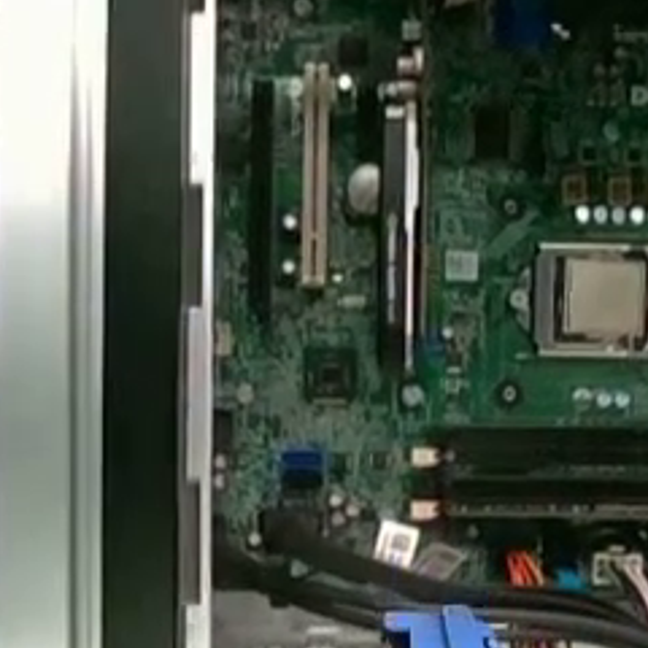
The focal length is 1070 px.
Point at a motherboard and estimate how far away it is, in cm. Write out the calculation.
Position in the image: (519, 271)
Edge pixels: (495, 550), (529, 41)
Apparent size = √((529 − 495)² + (550 − 41)²) = 510 px
Physical size ≈ 20.4 cm
Distance from the camera = focal length × physical size / apparent size = 1070 × 20.4 / 510 = 42.8 cm
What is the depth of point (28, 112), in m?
0.436
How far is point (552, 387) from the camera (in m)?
0.427
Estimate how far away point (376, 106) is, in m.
0.420
